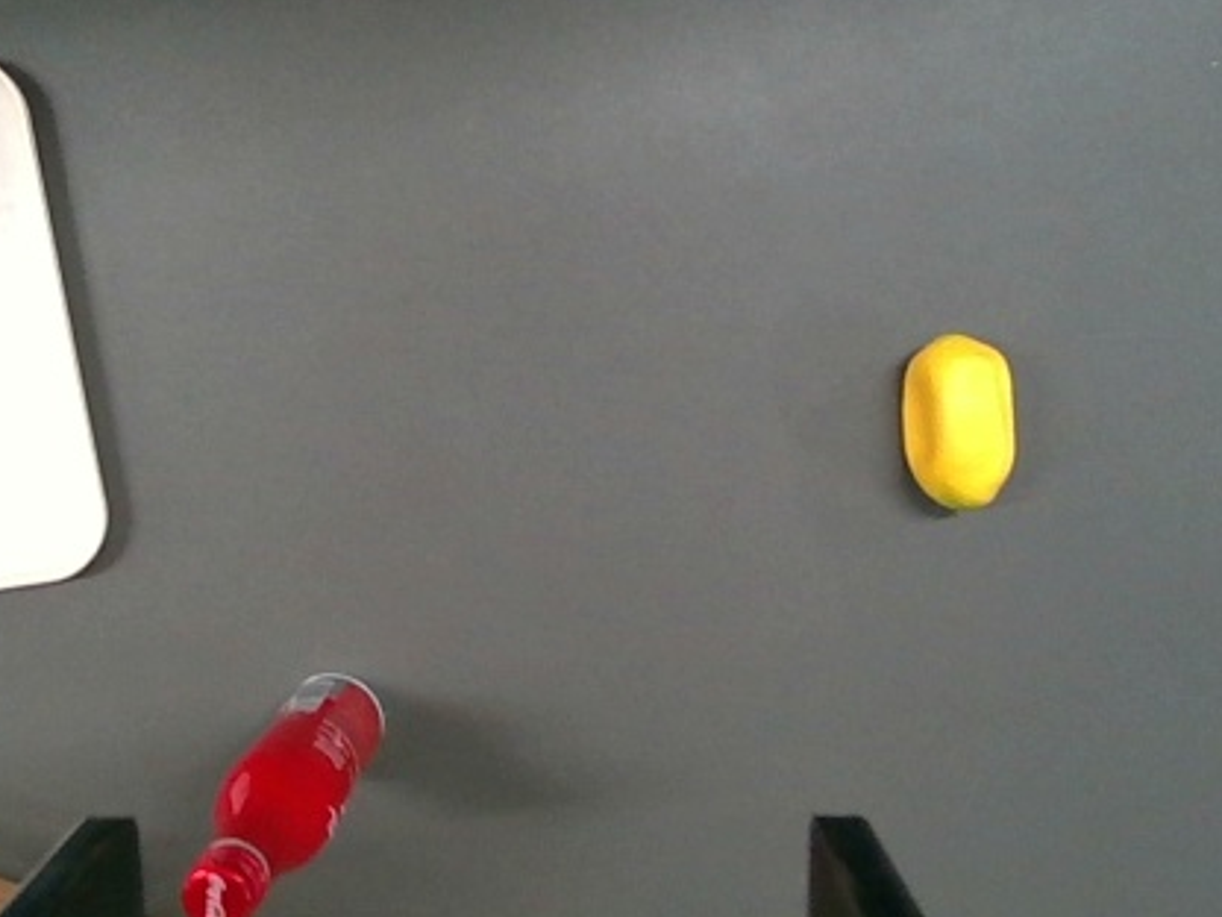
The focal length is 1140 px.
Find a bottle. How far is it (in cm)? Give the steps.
Position in the image: (289, 789)
Opposite edges: (236, 768), (326, 840)
Size in pixels = √((326 − 236)² + (840 − 768)²) = 115 px
Real size ≈ 4.8 cm
Distance from the camera = focal length × real size ÷ size in pixels = 1140 × 4.8 ÷ 115 = 47.6 cm
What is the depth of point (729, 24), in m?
0.542
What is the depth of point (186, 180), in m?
0.558
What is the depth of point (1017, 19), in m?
0.538
